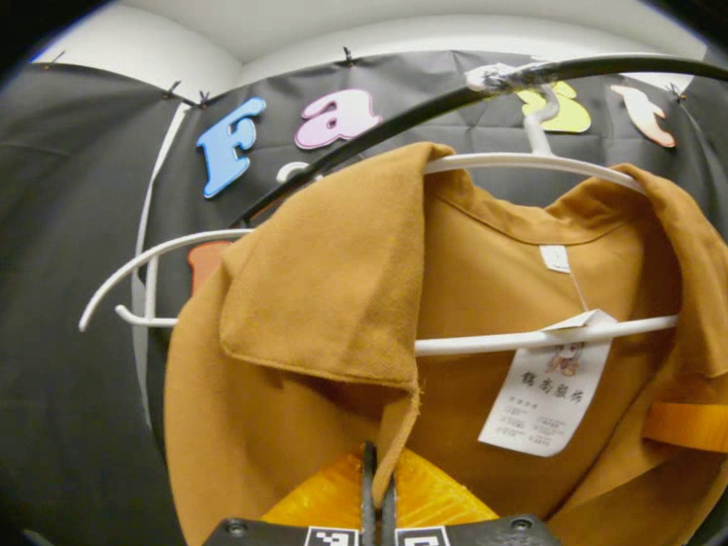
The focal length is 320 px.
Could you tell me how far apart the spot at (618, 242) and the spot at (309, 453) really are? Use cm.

19.1 cm

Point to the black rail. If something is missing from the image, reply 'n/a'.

(440, 104)

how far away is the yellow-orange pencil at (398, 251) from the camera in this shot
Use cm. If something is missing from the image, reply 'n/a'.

n/a

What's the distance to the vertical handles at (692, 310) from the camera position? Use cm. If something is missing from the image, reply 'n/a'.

n/a

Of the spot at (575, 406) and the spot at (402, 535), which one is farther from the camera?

the spot at (575, 406)

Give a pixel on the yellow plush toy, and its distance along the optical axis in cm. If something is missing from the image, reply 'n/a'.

n/a

